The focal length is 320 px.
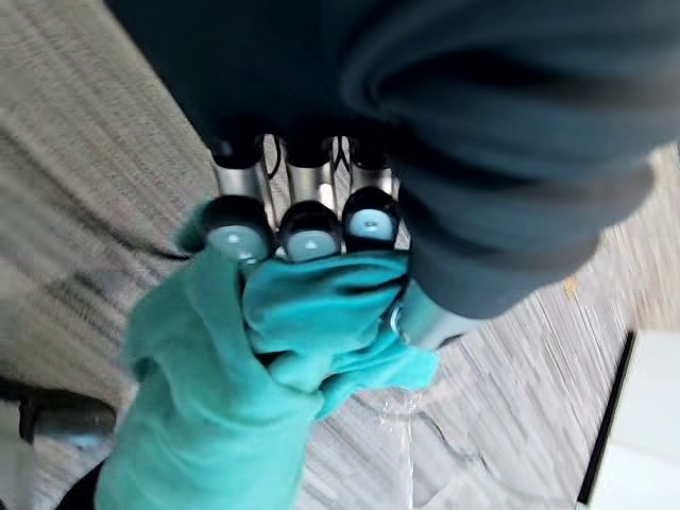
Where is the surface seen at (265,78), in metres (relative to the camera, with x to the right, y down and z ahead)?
(-0.021, -0.046, 0.078)

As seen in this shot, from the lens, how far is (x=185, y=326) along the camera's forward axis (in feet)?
0.519

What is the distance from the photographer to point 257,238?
0.343ft

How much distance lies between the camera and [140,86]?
0.452m

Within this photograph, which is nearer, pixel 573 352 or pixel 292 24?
pixel 292 24

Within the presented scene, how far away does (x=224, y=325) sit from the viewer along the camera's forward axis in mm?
142

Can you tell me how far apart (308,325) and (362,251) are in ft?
0.110

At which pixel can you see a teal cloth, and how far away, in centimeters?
(266, 351), 14.0 centimeters

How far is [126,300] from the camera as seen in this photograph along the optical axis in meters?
0.467

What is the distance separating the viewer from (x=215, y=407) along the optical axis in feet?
0.473

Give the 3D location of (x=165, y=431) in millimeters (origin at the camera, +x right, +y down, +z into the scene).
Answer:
(-88, 79, 153)

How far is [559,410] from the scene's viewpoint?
3.992ft

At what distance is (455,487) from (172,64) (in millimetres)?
1132

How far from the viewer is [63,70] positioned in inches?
16.05

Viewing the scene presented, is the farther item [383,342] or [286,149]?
[383,342]

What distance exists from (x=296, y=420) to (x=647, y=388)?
1.935 meters

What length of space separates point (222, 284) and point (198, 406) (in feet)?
0.188
